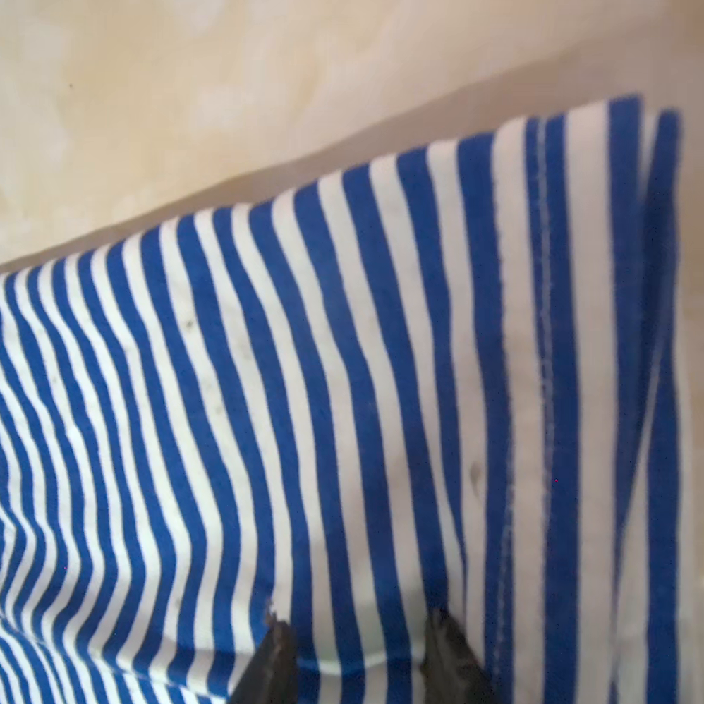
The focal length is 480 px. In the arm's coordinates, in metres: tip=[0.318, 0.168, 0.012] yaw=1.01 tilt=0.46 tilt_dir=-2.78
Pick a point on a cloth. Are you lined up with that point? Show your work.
Cloth: at (214, 410)
Spot straight below the gripper: (366, 652)
Error right in the image ≈ -0.035 m
Error up in the image ≈ 0.043 m
Image right, in the arm's axes = (cos(yaw), sin(yaw)) = (cos(1.01), sin(1.01)) = (0.532, 0.847)
Image up, in the arm's axes = (-sin(yaw), cos(yaw)) = (-0.847, 0.532)
Move = error right * image right + error up * image up = -0.035 * (0.532, 0.847) + 0.043 * (-0.847, 0.532) = (-0.055, -0.007) m
New position = tip + move = (0.318, 0.168) + (-0.055, -0.007) = (0.263, 0.161) m
Length of the move = sqrt((-0.055)^2 + (-0.007)^2) = 0.055 m
Lined up (within 0.02 m)? 0.055 >= 0.02, so no
